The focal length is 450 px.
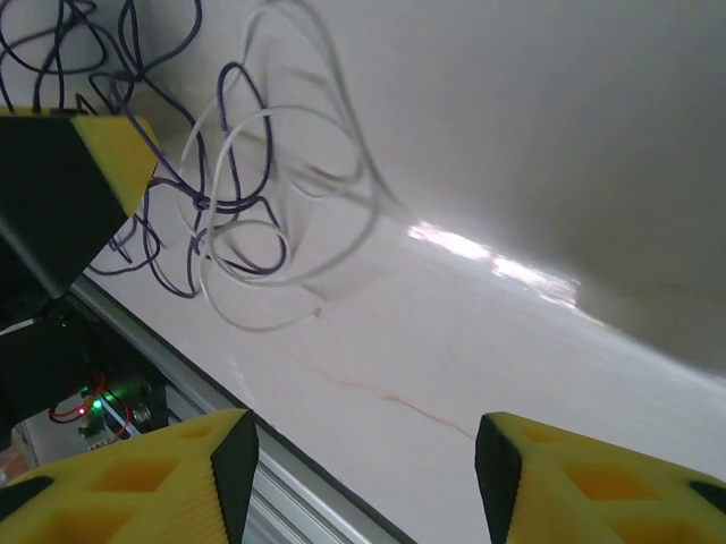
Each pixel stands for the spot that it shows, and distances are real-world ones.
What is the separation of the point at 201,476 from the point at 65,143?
122mm

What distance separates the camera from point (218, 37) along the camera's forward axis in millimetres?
157

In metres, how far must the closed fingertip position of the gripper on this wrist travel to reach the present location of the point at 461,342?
0.054

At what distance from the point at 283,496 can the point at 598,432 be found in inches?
7.18

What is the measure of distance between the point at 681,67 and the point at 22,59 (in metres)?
0.324

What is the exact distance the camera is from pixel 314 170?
0.492 ft

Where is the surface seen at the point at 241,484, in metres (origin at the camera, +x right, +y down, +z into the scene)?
(-0.023, 0.041, 0.086)

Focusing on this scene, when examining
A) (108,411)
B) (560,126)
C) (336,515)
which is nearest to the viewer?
(560,126)

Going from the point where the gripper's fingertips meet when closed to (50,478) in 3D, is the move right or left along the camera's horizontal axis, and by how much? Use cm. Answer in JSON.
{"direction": "left", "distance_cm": 4.6}

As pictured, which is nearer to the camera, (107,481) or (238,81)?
(107,481)

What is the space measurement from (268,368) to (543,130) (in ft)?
0.518

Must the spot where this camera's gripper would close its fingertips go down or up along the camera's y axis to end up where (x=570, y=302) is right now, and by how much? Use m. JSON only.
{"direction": "up", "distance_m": 0.026}

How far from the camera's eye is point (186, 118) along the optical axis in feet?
0.602

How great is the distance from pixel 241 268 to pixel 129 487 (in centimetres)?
13.0

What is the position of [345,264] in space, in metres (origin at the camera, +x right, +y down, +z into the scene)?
(-0.005, -0.003, 0.156)

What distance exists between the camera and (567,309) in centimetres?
11.4

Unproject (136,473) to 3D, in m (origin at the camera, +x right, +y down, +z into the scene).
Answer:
(-0.037, 0.033, 0.072)

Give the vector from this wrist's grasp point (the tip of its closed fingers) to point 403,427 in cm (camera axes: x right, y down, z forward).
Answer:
(1.4, 2.5, 7.2)

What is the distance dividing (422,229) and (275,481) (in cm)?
18.0

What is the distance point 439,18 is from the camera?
4.28 inches

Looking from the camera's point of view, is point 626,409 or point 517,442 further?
point 626,409

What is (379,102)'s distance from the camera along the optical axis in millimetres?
126

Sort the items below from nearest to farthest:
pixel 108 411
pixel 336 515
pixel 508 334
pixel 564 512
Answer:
pixel 564 512, pixel 508 334, pixel 336 515, pixel 108 411

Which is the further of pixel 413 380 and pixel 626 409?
pixel 413 380

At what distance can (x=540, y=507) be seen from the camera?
64mm

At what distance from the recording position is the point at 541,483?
64 millimetres

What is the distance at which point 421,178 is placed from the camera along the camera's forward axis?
126 mm
